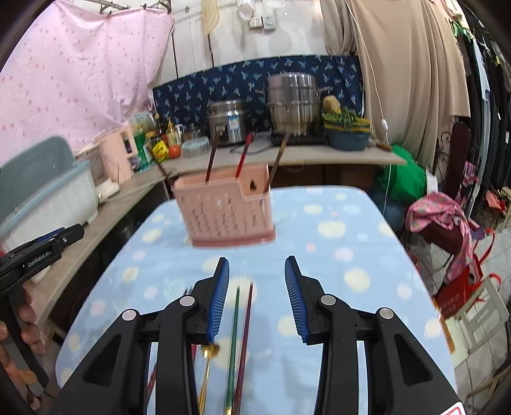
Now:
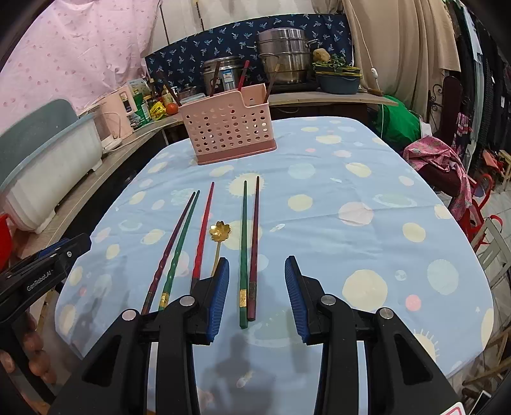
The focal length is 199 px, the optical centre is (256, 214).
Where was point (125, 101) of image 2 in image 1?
[126, 141]
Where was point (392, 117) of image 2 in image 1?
[398, 174]
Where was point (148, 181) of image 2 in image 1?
[142, 253]
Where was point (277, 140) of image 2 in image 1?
[276, 226]
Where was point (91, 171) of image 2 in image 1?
[86, 224]
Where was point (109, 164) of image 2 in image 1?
[105, 221]
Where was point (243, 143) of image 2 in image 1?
[240, 233]
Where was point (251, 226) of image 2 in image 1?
[239, 347]
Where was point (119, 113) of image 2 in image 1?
[118, 157]
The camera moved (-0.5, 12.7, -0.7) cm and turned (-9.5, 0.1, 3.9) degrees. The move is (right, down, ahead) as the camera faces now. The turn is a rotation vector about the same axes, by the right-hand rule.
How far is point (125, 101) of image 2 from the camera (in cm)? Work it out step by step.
Match in image 1: (126, 141)
Lens distortion: too large to triangulate
Depth by eye ≈ 67.2 cm
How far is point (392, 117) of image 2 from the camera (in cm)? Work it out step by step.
Match in image 1: (398, 174)
Lens distortion: too large to triangulate
Depth by eye ≈ 76.4 cm
